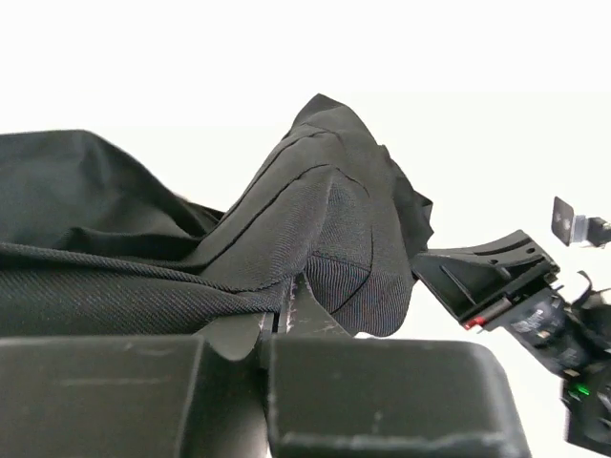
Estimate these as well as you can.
From the viewpoint of this photo, the spot at (262, 270) is 11 centimeters away.
From the viewpoint of this photo, the clothing located at (305, 210) is 13 centimeters away.
From the viewpoint of this photo, the spot at (305, 294) is 11 centimeters away.
From the viewpoint of this photo, the spot at (474, 253) is 37 centimeters away.
From the viewpoint of this photo, the spot at (302, 306) is 10 centimeters away.
From the viewpoint of this photo, the spot at (361, 276) is 15 centimeters away.
